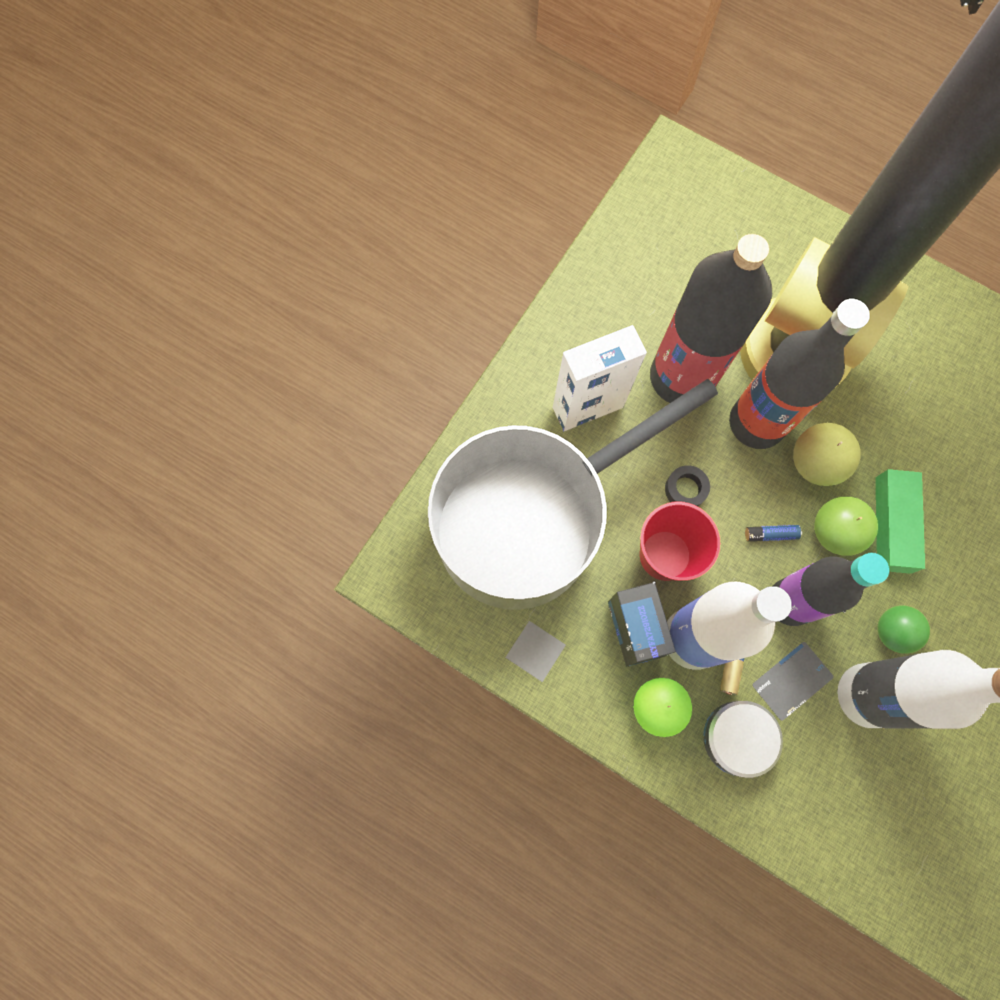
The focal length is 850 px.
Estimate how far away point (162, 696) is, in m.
1.625
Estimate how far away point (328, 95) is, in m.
1.976
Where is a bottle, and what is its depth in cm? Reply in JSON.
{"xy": [713, 318], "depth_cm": 89.1}
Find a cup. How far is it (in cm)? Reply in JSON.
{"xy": [678, 542], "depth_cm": 106.5}
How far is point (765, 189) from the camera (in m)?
1.201
